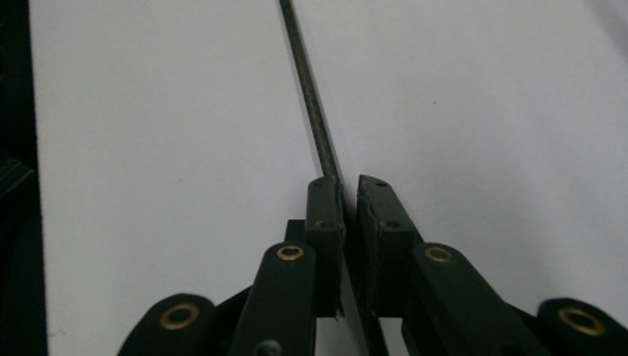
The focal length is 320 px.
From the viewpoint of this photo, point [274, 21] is 134 millimeters away.
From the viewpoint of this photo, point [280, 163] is 117 millimeters away.
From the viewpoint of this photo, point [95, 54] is 134 millimeters away.
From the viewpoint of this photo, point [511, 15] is 130 millimeters away.
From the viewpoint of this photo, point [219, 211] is 113 millimeters away.
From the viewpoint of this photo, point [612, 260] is 103 millimeters away.
